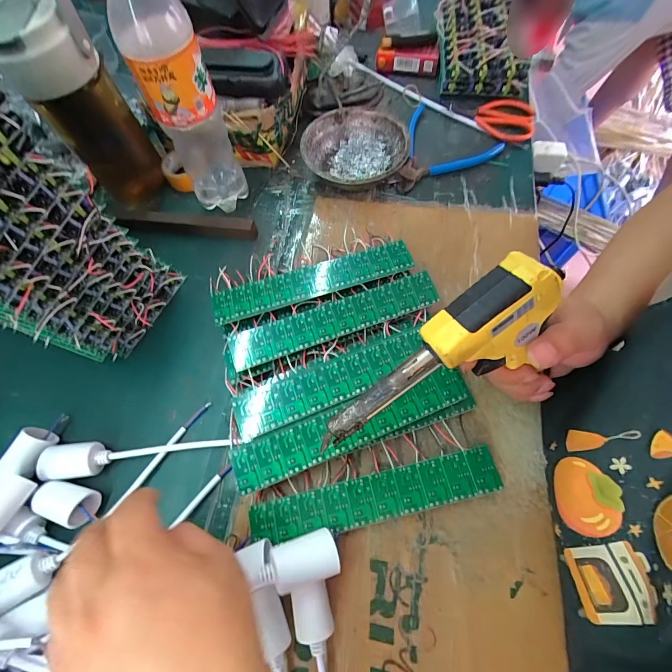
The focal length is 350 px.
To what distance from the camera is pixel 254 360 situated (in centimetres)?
32.7

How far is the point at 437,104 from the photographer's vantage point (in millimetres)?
494

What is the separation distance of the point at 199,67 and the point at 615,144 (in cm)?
188.0

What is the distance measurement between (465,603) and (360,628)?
0.082 meters

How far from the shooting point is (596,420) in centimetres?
25.3

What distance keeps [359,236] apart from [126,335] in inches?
10.73

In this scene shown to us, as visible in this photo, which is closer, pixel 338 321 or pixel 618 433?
pixel 618 433

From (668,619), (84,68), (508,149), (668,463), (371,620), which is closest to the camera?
(668,619)

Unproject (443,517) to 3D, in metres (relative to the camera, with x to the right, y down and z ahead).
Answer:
(0.089, 0.150, 0.290)

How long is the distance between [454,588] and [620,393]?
19.0 cm

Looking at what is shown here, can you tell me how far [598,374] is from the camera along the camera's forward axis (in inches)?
10.61

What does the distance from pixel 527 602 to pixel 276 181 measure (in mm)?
498

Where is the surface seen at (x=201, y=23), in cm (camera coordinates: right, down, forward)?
(-17.2, -40.0, 45.1)

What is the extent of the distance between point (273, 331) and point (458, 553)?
9.55 inches

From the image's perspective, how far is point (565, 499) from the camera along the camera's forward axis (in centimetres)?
25.8

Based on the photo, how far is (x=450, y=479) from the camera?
28.8 centimetres

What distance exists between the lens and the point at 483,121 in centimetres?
46.9

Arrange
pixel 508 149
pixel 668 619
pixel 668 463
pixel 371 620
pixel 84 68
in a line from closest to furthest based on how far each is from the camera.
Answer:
pixel 668 619, pixel 668 463, pixel 371 620, pixel 84 68, pixel 508 149

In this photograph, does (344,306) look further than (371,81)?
No

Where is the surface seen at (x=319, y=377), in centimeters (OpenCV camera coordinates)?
(-1.4, 3.7, 30.9)

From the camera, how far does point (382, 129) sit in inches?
17.73

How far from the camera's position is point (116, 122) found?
0.407 metres
